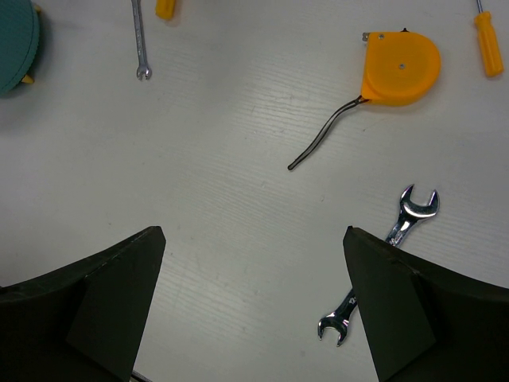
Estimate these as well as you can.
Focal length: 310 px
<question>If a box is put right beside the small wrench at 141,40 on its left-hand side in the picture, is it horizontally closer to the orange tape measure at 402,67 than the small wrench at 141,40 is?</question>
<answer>No.</answer>
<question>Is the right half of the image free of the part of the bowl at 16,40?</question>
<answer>Yes.</answer>
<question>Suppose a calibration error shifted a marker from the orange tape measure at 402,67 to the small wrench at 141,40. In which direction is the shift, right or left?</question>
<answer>Left.</answer>
